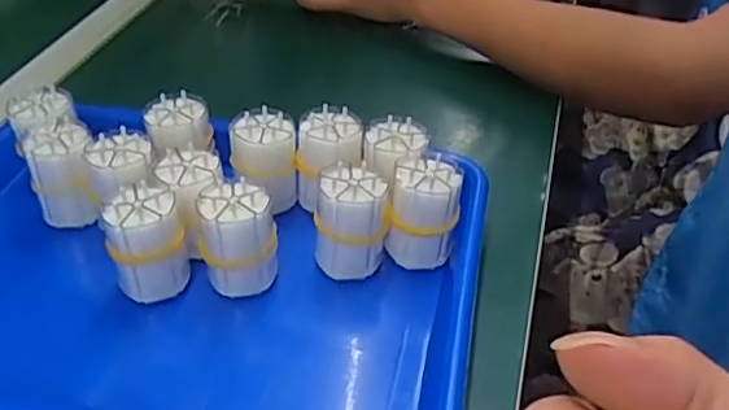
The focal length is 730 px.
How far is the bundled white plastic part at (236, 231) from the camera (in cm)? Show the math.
Edges: (235, 180), (235, 297)
Real span ≈ 6.4 cm
Span in pixels = 297 - 180 = 117 px
Depth = focal length · real span / span in pixels = 730 · 6.4 / 117 = 39.9 cm
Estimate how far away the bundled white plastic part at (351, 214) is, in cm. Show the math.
Edges: (344, 163), (344, 281)
Real span ≈ 6.7 cm
Span in pixels = 281 - 163 = 118 px
Depth = focal length · real span / span in pixels = 730 · 6.7 / 118 = 41.4 cm
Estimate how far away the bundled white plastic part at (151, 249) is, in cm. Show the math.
Edges: (129, 186), (166, 299)
Real span ≈ 6.5 cm
Span in pixels = √((166 - 129)² + (299 - 186)²) = 119 px
Depth = focal length · real span / span in pixels = 730 · 6.5 / 119 = 39.9 cm
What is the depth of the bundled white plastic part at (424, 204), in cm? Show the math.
Edges: (437, 152), (421, 269)
Real span ≈ 6.8 cm
Span in pixels = √((437 - 421)² + (269 - 152)²) = 118 px
Depth = focal length · real span / span in pixels = 730 · 6.8 / 118 = 42.1 cm
